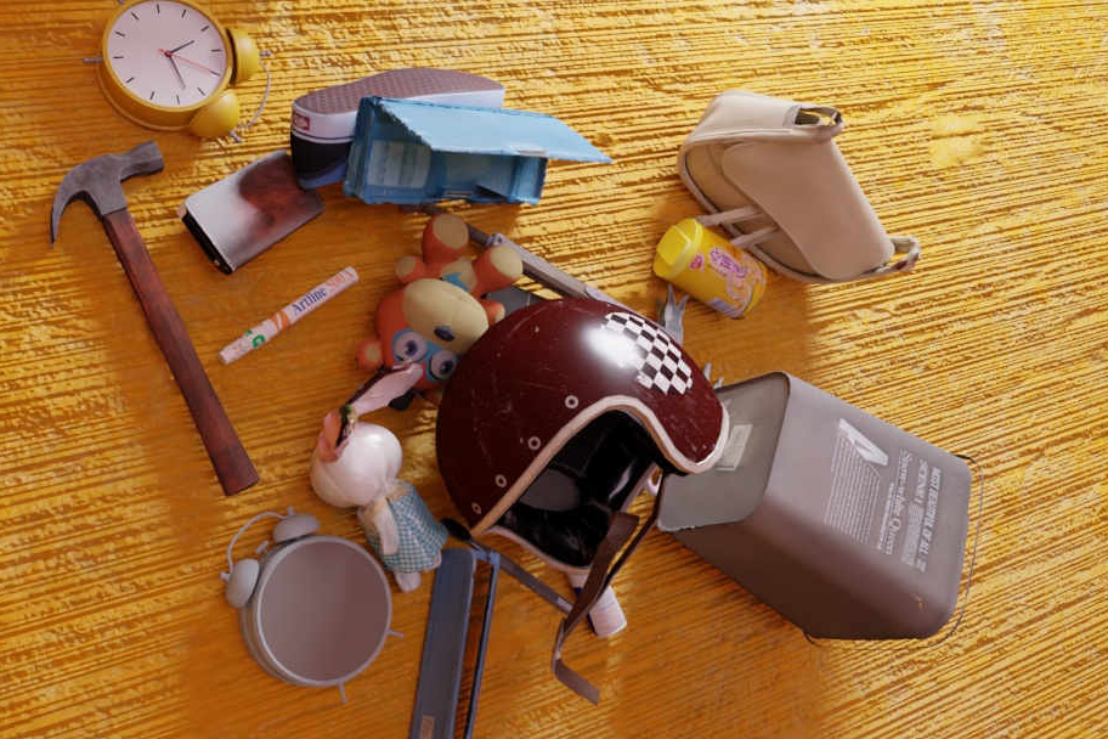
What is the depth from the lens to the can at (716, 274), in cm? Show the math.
Edge pixels: (661, 238), (758, 302)
True size parallel to the image plane ≈ 11.9 cm
Apparent size = sqrt((758 - 661)^2 + (302 - 238)^2) = 116 px
Focal length ≈ 1110 px
Distance = focal length * true size / apparent size = 1110 * 11.9 / 116 = 113.9 cm
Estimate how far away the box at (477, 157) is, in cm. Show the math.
Edge pixels: (352, 140), (611, 161)
True size parallel to the image plane ≈ 23.1 cm
Apparent size = sqrt((611 - 352)^2 + (161 - 140)^2) = 260 px
Distance = focal length * true size / apparent size = 1110 * 23.1 / 260 = 98.6 cm
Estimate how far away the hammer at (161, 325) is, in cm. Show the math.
Edge pixels: (123, 152), (226, 495)
True size parallel to the image plane ≈ 29.5 cm
Apparent size = sqrt((226 - 123)^2 + (495 - 152)^2) = 358 px
Distance = focal length * true size / apparent size = 1110 * 29.5 / 358 = 91.5 cm
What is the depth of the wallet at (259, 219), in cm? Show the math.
Edge pixels: (189, 231), (292, 162)
True size parallel to the image plane ≈ 10.8 cm
Apparent size = sqrt((292 - 189)^2 + (231 - 162)^2) = 124 px
Distance = focal length * true size / apparent size = 1110 * 10.8 / 124 = 96.7 cm
